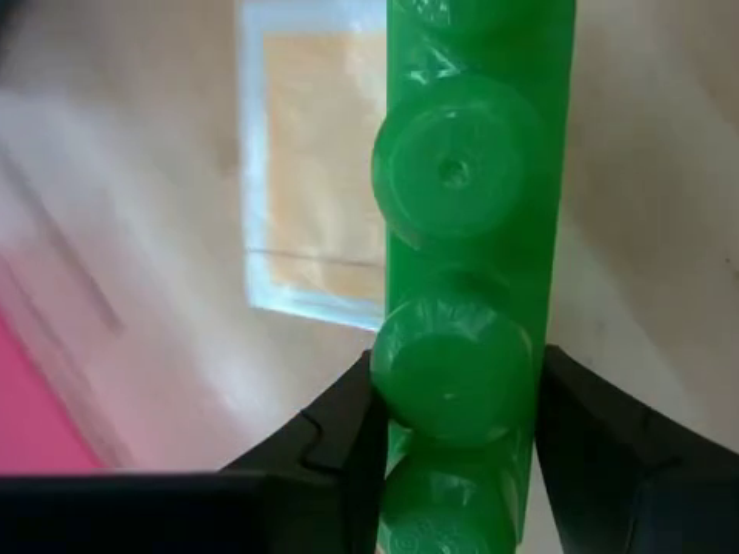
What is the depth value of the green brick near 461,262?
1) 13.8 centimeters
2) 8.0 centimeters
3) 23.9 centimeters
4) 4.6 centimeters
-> 2)
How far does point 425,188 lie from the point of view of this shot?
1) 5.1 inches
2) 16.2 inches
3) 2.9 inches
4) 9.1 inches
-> 3)
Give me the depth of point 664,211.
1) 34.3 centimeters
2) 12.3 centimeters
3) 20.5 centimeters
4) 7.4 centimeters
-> 2)
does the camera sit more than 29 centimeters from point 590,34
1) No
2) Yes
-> 1)
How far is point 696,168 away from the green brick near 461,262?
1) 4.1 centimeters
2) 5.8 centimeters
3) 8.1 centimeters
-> 3)
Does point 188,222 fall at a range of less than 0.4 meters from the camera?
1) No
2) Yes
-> 2)
